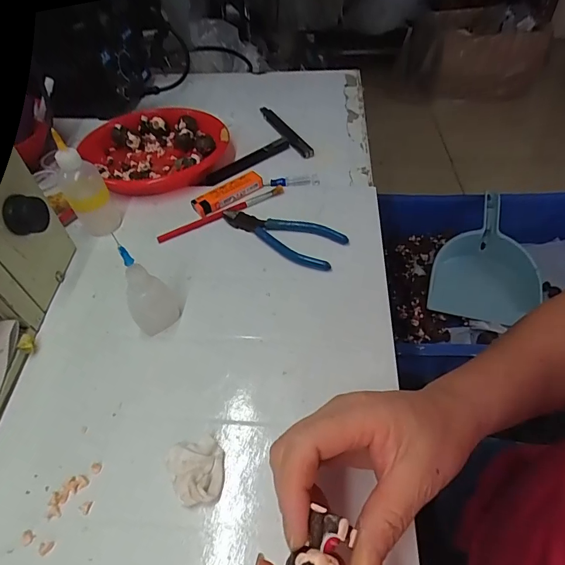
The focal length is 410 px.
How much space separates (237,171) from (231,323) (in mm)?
204

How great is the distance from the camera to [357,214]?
405mm

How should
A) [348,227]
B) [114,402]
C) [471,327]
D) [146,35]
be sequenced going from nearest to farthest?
[114,402] < [348,227] < [146,35] < [471,327]

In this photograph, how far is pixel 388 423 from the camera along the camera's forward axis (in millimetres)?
209

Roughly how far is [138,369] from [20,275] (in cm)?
12.3

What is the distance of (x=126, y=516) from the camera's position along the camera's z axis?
25.6cm

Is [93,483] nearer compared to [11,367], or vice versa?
[93,483]

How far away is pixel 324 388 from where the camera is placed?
0.303 m

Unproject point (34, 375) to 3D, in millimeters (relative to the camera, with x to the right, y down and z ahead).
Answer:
(-195, 73, 319)

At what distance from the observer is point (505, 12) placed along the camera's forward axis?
1189mm

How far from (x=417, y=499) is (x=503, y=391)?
0.094 meters

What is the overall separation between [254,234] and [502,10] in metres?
1.241

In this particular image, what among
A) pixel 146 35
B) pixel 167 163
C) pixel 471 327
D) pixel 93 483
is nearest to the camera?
pixel 93 483

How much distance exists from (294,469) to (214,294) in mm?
202

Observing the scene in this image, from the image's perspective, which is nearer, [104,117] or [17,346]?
[17,346]

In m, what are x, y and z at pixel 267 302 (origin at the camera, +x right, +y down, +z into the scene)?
(-0.013, 0.017, 0.354)

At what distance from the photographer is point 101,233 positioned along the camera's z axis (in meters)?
0.416

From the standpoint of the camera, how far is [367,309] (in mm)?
343

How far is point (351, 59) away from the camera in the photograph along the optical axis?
152.7 centimetres

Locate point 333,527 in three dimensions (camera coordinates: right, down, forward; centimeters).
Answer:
(2.3, 10.9, 18.2)

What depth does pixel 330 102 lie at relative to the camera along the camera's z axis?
0.562 m

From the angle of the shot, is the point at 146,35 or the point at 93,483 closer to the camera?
the point at 93,483

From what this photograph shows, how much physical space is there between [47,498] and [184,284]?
0.608 ft
